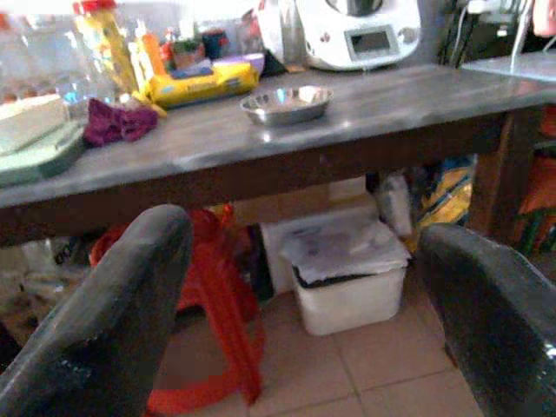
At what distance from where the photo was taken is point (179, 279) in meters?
0.09

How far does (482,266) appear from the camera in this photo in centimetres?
7.2

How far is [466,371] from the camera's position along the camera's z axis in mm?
78

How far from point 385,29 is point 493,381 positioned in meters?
0.90

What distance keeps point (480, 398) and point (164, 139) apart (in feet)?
1.83

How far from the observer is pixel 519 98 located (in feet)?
1.65

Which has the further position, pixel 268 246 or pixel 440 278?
pixel 268 246

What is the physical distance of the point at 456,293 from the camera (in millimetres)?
81

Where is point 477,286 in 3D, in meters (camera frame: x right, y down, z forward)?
(0.041, 0.016, 0.073)

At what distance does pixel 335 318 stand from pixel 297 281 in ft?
0.61

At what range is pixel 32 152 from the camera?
0.52m

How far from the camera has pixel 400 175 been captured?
3.608ft

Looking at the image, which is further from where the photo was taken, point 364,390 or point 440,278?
point 364,390

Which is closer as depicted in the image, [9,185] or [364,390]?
[9,185]

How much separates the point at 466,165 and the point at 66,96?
1.05 meters

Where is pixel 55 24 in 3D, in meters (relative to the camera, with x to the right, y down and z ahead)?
(-0.563, -0.457, 0.872)

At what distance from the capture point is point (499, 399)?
0.07 meters

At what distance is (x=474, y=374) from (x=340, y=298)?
90.2 centimetres

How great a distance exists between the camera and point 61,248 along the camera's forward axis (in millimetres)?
1038

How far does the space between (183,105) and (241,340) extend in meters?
0.54

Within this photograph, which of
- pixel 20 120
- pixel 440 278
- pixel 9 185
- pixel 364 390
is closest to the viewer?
pixel 440 278

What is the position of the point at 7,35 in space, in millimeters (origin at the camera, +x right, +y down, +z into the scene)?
(-675, -427, 866)

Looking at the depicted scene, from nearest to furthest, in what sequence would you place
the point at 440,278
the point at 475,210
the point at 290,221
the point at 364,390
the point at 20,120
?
1. the point at 440,278
2. the point at 20,120
3. the point at 475,210
4. the point at 364,390
5. the point at 290,221
